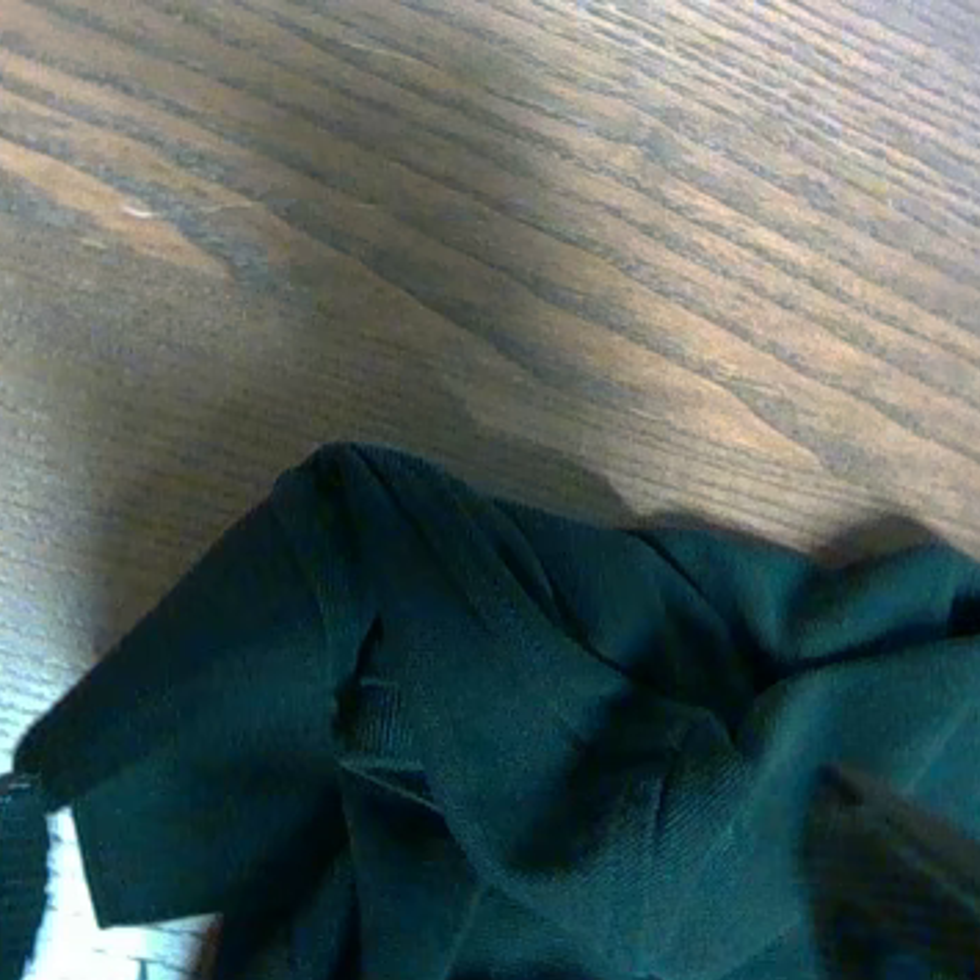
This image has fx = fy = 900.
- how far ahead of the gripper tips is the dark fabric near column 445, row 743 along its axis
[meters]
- 0.077 m
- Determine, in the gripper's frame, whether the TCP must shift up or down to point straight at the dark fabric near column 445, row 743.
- down
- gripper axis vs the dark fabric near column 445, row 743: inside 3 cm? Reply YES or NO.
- NO
